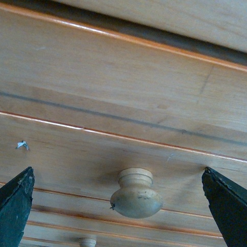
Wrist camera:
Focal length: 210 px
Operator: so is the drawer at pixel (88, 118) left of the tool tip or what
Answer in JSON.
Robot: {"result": true}
